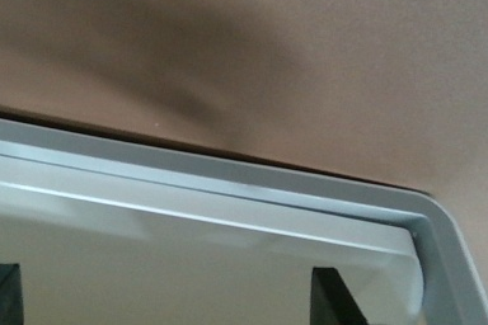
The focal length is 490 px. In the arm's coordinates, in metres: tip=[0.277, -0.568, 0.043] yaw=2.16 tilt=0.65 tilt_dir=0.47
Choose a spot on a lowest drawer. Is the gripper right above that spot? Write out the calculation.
Lowest drawer: pixel (167, 241)
Going straight down, the gripper lands at: (175, 224)
Offset right in the image ≈ -0.005 m
Offset up in the image ≈ -0.015 m
Image right, in the arm's axes = (cos(yaw), sin(yaw)) = (cos(2.16), sin(2.16)) = (-0.556, 0.831)
Image up, in the arm's axes = (-sin(yaw), cos(yaw)) = (-0.831, -0.556)
Move = offset right × image right + offset up × image up = -0.005 × (-0.556, 0.831) + (-0.015) × (-0.831, -0.556) = (0.015, 0.004) m
Goal = tip + move = (0.277, -0.568) + (0.015, 0.004) = (0.292, -0.564) m
Length of the move = √(0.015² + 0.004²) = 0.016 m
Lined up (within 0.02 m)? 0.016 < 0.02, so yes
